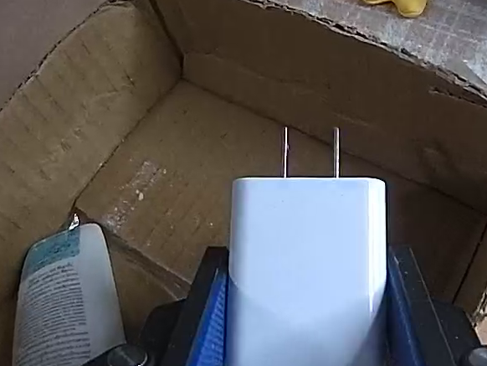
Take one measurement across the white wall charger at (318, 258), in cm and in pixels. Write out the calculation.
Real size ≈ 3.3 cm
Edge pixels: (229, 257), (385, 259)
Size in the image = √((385 − 229)² + (259 − 257)²) = 156 px
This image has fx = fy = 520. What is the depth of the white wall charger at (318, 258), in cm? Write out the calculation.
Depth = focal length × real size ÷ size in the image = 520 × 3.3 ÷ 156 = 11.0 cm
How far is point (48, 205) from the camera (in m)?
0.196
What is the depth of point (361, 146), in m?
0.201
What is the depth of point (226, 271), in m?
0.109
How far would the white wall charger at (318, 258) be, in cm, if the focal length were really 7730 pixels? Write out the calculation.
Depth = focal length × real size ÷ size in the image = 7730 × 3.3 ÷ 156 = 163.5 cm
